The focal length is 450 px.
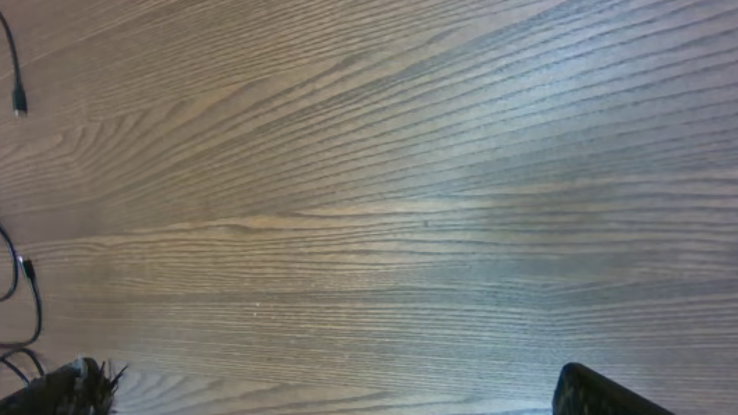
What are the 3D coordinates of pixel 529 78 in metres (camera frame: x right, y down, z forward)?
(0.110, -0.089, 0.322)

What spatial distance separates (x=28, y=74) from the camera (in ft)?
1.637

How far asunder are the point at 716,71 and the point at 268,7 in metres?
0.323

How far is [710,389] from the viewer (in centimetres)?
30.6

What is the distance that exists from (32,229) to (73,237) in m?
0.074

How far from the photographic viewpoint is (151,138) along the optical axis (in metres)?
0.446

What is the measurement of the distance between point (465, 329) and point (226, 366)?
0.247m

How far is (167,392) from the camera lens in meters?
0.479

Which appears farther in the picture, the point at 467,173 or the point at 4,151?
the point at 4,151

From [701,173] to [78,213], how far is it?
1.894 ft

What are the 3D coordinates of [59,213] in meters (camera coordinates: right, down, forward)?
(-0.368, 0.007, 0.508)

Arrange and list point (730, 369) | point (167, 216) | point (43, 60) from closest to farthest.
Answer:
point (730, 369)
point (167, 216)
point (43, 60)

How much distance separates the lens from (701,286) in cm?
30.2

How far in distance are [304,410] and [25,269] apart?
0.413 metres

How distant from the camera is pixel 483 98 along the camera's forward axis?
334 millimetres

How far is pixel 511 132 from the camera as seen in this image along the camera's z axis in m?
0.330

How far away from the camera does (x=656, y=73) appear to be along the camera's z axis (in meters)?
0.297

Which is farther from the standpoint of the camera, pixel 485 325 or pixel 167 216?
pixel 167 216

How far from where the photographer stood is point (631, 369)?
0.321m

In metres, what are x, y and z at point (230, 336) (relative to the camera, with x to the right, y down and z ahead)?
(-0.139, 0.129, 0.440)

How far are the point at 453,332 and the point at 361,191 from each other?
5.29 inches

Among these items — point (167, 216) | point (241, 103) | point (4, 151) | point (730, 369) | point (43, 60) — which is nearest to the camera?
point (730, 369)

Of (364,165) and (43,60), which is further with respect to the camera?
(43,60)
